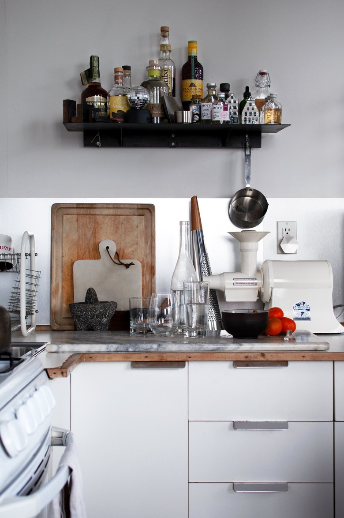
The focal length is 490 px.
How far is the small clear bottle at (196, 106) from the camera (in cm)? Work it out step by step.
Opposite edges: (195, 94), (195, 122)
True size ≈ 11.5 cm
Apparent size = 122 - 94 = 28 px
Depth = focal length × true size / apparent size = 490 × 11.5 / 28 = 201.2 cm
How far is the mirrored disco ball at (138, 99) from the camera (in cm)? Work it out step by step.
Opposite edges: (138, 85), (138, 109)
True size ≈ 9.2 cm
Apparent size = 109 - 85 = 24 px
Depth = focal length × true size / apparent size = 490 × 9.2 / 24 = 187.8 cm
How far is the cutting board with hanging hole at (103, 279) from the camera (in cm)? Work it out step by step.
Opposite edges: (107, 239), (107, 301)
True size ≈ 25.8 cm
Apparent size = 301 - 239 = 62 px
Depth = focal length × true size / apparent size = 490 × 25.8 / 62 = 203.9 cm
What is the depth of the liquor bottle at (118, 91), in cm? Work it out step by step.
Opposite edges: (117, 67), (119, 122)
True size ≈ 22.2 cm
Apparent size = √((119 - 117)² + (122 - 67)²) = 55 px
Depth = focal length × true size / apparent size = 490 × 22.2 / 55 = 197.8 cm
